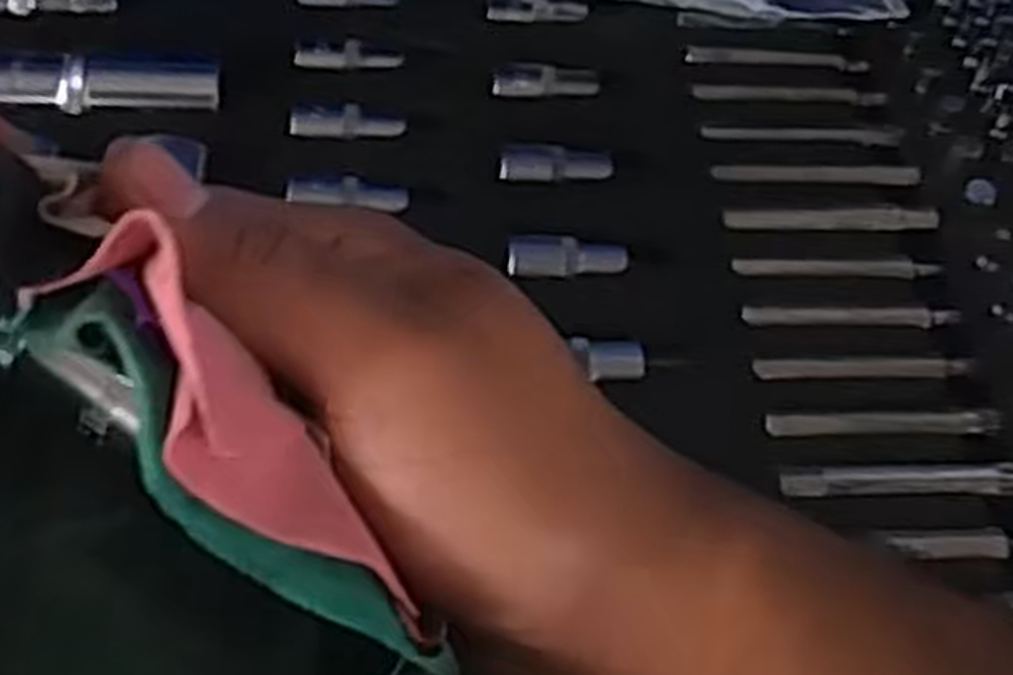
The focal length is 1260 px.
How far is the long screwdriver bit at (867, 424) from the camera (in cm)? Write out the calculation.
Edges: (764, 426), (999, 421)
Actual size ≈ 6.8 cm
Size in the image = √((999 - 764)² + (426 - 421)²) = 235 px
Depth = focal length × actual size / size in the image = 1260 × 6.8 / 235 = 36.5 cm
